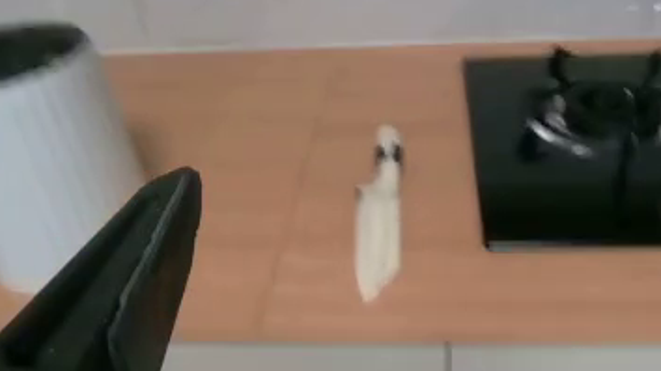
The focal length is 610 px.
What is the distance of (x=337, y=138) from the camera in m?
0.725

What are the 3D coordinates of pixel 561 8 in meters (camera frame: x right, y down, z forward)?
(0.346, -0.266, 0.892)

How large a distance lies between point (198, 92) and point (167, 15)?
199 millimetres

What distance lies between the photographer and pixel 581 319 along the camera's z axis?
18.19 inches

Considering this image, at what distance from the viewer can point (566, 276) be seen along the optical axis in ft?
1.638

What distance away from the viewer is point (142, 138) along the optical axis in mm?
766

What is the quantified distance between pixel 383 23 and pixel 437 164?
1.208 feet

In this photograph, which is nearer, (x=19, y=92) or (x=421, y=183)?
(x=19, y=92)

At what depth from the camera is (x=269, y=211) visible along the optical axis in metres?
0.620

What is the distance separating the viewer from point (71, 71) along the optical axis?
1.613 feet

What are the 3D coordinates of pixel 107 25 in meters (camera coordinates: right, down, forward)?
(-0.352, -0.255, 1.014)

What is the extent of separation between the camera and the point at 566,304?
1.558 feet

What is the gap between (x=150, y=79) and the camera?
0.920 m

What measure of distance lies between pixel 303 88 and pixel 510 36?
0.339m

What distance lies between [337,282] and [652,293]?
0.261m

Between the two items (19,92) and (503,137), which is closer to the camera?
(19,92)

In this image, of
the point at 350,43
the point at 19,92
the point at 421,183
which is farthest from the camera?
the point at 350,43

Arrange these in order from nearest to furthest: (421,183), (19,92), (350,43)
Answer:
(19,92) < (421,183) < (350,43)

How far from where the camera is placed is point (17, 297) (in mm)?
551

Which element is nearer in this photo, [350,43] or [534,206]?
[534,206]

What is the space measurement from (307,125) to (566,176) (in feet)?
1.030

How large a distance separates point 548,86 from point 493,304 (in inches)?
14.86

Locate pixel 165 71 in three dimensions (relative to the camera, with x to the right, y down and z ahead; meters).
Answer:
(-0.244, -0.169, 0.942)
